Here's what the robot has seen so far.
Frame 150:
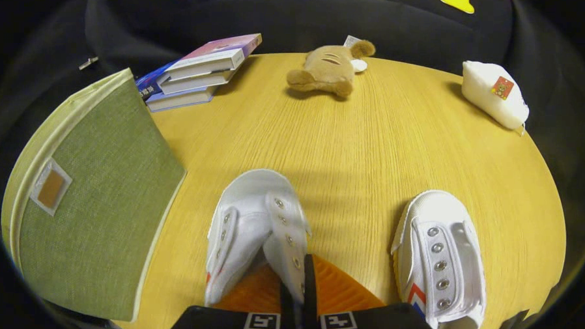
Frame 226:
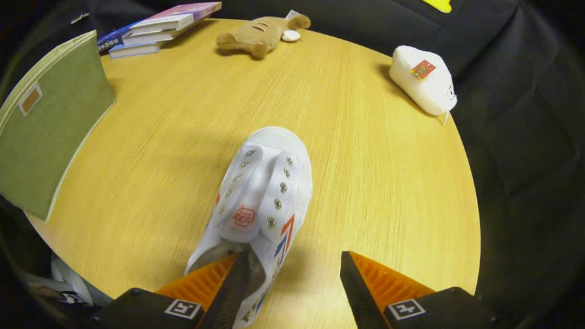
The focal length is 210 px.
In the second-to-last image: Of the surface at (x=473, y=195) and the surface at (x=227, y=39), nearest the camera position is the surface at (x=473, y=195).
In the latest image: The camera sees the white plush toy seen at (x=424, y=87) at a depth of 341 millimeters.
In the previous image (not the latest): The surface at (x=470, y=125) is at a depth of 298 millimeters.
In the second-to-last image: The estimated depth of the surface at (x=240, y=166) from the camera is 271 millimeters.
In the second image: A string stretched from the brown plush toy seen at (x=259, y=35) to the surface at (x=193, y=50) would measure 169 millimeters.
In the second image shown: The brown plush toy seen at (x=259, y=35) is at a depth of 363 millimeters.
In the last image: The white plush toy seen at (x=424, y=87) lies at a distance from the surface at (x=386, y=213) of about 302 millimeters.
